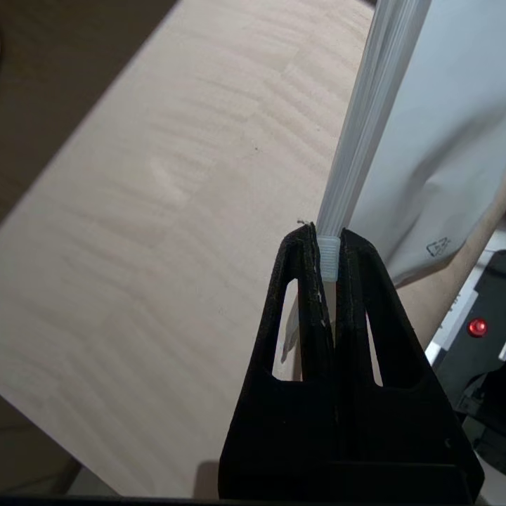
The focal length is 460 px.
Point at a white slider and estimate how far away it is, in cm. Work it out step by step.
Location: (331, 258)
Edge pixels: (328, 235), (328, 282)
Apparent size = 282 - 235 = 47 px
Real size ~ 1.2 cm
Distance from the camera = focal length * real size / apparent size = 460 * 1.2 / 47 = 11.7 cm
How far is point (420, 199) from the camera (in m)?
0.145
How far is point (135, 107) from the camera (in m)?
0.239
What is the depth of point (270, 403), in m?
0.078
